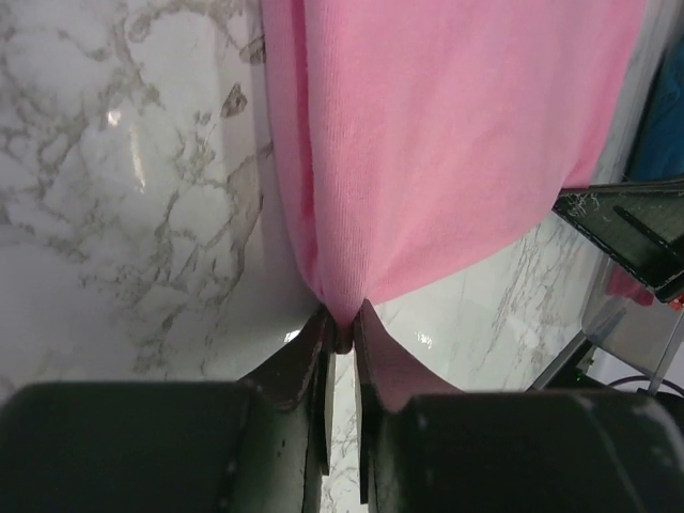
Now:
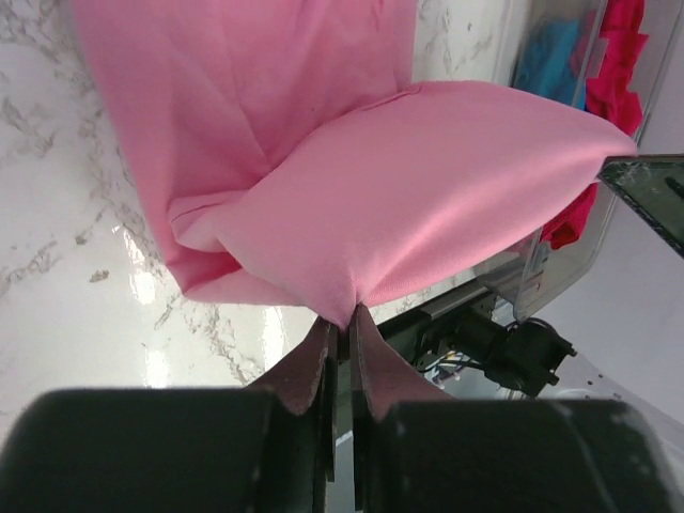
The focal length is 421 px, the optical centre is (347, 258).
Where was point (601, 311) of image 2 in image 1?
out of view
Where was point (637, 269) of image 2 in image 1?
out of view
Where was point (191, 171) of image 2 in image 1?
hidden
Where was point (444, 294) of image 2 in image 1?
[551, 361]
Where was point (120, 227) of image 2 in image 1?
hidden
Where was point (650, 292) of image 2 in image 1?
out of view
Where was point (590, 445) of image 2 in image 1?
on the gripper
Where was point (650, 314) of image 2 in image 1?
out of view
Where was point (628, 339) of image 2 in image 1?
out of view
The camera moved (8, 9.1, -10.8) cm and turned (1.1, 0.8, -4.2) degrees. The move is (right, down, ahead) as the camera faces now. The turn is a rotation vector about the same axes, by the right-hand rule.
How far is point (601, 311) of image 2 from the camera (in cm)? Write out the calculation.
Match in image 1: out of view, so can't triangulate
Estimated depth ≈ 77.3 cm
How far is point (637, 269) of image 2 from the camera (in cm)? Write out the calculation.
Match in image 1: out of view, so can't triangulate
Estimated depth ≈ 71.0 cm
